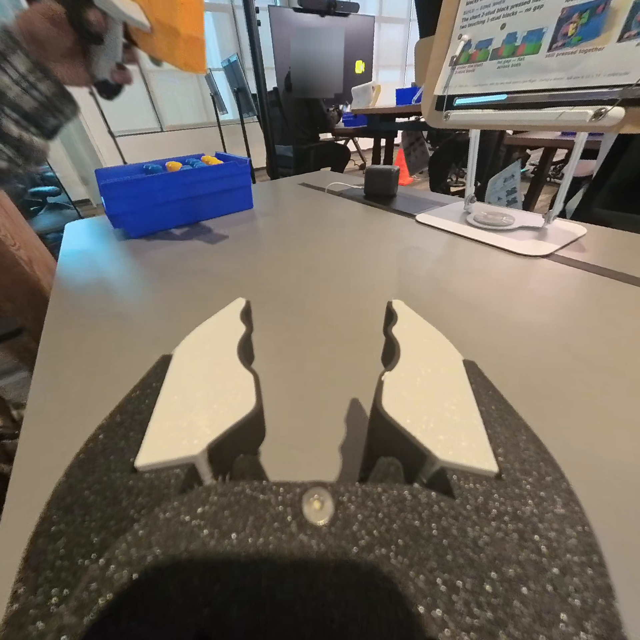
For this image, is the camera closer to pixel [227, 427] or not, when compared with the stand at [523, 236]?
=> yep
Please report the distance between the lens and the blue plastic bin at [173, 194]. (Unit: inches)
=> 20.4
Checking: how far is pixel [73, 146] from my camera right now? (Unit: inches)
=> 137.2
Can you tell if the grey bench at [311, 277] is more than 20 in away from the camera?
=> nope
